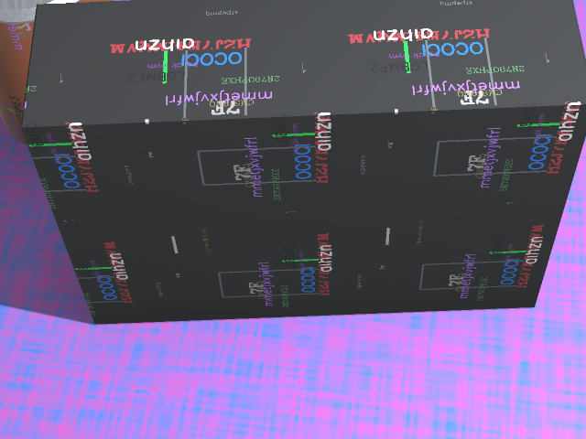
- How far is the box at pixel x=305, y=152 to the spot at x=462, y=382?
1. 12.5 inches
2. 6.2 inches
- 2.
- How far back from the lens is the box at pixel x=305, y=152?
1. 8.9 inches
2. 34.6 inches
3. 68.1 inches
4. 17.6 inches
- 4.
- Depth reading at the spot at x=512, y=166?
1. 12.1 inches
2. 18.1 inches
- 2.
